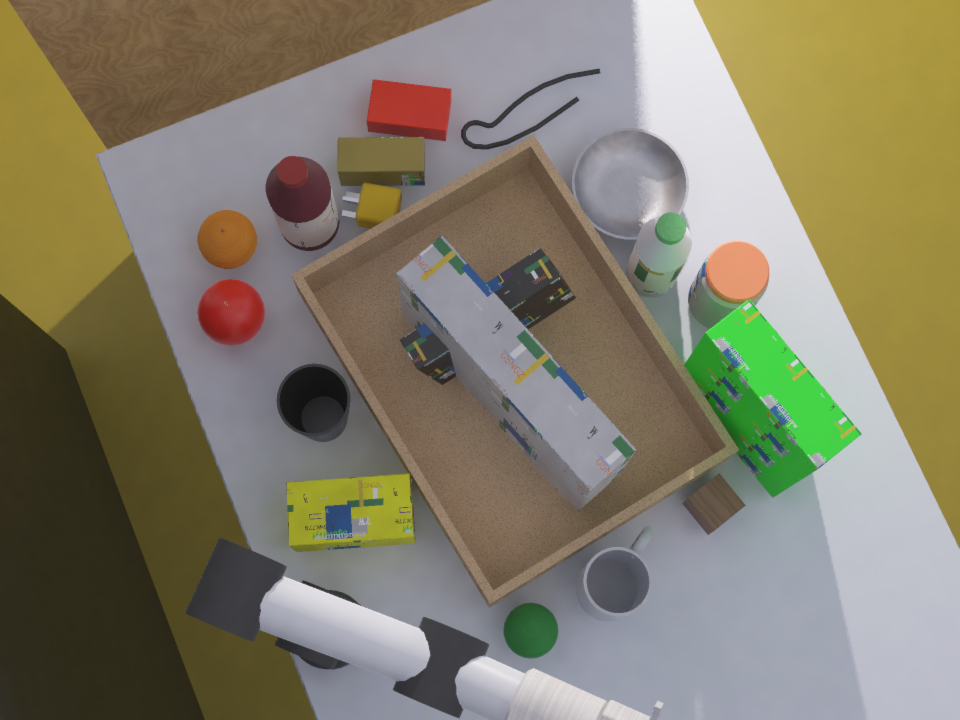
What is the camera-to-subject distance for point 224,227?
163.8 cm

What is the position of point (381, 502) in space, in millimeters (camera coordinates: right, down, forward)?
(-101, 145, 1566)

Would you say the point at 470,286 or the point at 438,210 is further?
the point at 438,210

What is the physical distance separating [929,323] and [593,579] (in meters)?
0.998

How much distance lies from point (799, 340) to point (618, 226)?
23.4 cm

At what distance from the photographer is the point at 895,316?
7.810 ft

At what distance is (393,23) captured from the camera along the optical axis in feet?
6.580

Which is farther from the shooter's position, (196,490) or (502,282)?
(196,490)

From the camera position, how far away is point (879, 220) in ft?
7.917

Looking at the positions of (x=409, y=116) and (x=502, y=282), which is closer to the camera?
(x=502, y=282)

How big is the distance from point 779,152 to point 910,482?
915mm

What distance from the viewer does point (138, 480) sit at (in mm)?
2317

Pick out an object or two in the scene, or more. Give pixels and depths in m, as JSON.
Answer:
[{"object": "cup", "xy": [314, 402], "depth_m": 1.654}, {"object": "ball", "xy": [530, 630], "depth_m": 1.553}]

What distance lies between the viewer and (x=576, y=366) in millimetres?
1666

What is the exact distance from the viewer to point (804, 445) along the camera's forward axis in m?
1.432

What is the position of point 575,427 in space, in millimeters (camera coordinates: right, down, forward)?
(91, 64, 1466)

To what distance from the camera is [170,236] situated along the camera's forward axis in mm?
1696

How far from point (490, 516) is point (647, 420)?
199 millimetres
